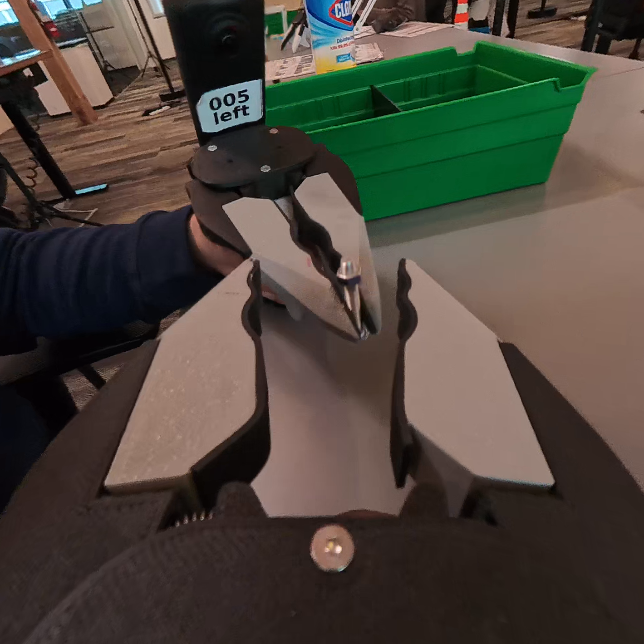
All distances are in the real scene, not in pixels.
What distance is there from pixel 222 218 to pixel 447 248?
20.9cm

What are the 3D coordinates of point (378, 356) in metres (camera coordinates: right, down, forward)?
(0.040, 0.022, 0.249)

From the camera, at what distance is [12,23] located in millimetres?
4206

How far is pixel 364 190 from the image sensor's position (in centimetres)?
33.7

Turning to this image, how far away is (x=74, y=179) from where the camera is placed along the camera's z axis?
3.035 m

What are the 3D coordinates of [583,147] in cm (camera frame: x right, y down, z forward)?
(30.5, -20.4, 40.2)

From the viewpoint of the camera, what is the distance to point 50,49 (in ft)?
12.666

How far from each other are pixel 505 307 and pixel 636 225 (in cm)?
15.4

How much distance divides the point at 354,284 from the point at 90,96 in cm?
644.1

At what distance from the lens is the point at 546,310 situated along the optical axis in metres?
0.250

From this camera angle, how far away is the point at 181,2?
0.149 m

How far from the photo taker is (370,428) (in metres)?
0.214

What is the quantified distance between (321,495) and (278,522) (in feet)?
0.499

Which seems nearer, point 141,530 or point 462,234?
point 141,530

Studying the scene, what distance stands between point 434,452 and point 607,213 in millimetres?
360

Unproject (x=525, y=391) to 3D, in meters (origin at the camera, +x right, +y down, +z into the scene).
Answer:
(0.044, 0.015, 0.079)

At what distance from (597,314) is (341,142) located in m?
0.229

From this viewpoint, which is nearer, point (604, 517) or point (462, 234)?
point (604, 517)

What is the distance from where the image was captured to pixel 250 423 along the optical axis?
7.3cm

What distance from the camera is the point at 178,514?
6.4cm
